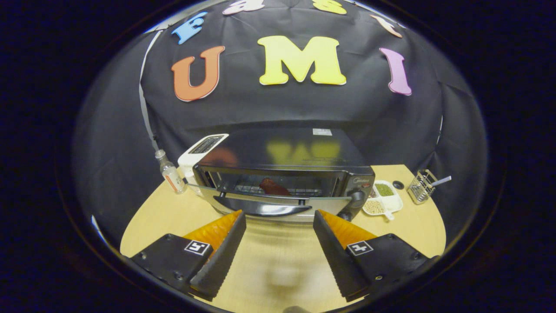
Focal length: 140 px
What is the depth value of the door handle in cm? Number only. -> 19.6
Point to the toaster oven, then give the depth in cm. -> (282, 174), 20.7 centimetres
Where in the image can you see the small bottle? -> (170, 173)
